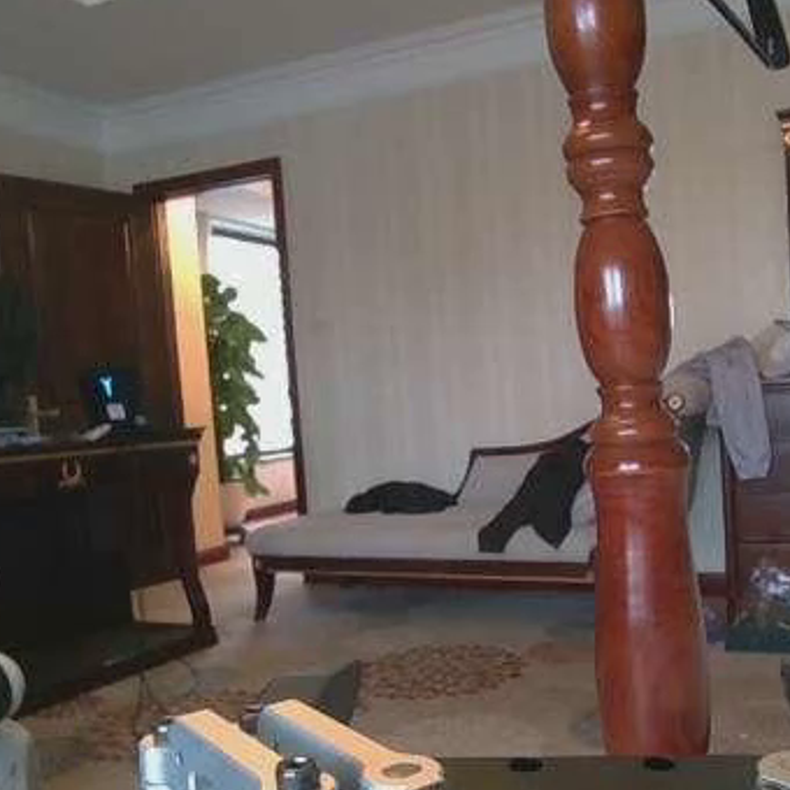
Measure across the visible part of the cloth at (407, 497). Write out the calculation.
Physical size ≈ 47.8 cm
Edge pixels: (352, 497), (454, 497)
Apparent size = 454 - 352 = 102 px
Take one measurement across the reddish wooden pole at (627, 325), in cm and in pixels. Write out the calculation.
Physical size ≈ 7.0 cm
Edge pixels: (580, 330), (668, 322)
Apparent size = sqrt((668 - 580)^2 + (330 - 322)^2) = 88 px
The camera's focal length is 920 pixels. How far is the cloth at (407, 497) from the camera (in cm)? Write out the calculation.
Distance = focal length * physical size / apparent size = 920 * 47.8 / 102 = 431.1 cm
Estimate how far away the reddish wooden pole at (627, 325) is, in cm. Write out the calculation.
Distance = focal length * physical size / apparent size = 920 * 7.0 / 88 = 73.2 cm
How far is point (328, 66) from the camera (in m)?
4.278
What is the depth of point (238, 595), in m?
4.292
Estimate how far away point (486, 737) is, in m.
2.374
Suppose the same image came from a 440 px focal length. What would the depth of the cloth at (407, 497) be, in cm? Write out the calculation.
Distance = focal length * physical size / apparent size = 440 * 47.8 / 102 = 206.2 cm
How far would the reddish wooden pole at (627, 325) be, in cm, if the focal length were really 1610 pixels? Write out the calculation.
Distance = focal length * physical size / apparent size = 1610 * 7.0 / 88 = 128.1 cm
